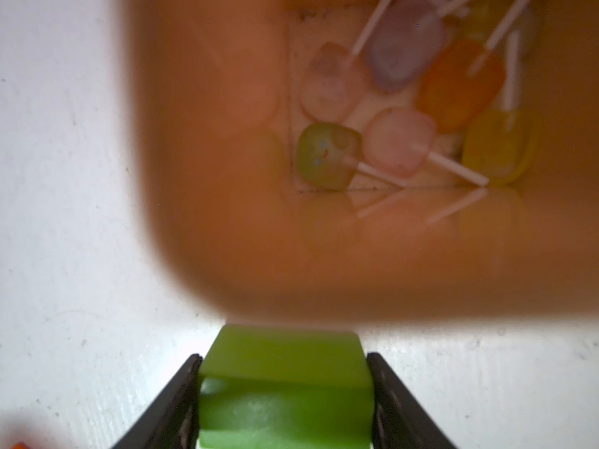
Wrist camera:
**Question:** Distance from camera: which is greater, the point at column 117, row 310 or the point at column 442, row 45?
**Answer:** The point at column 117, row 310.

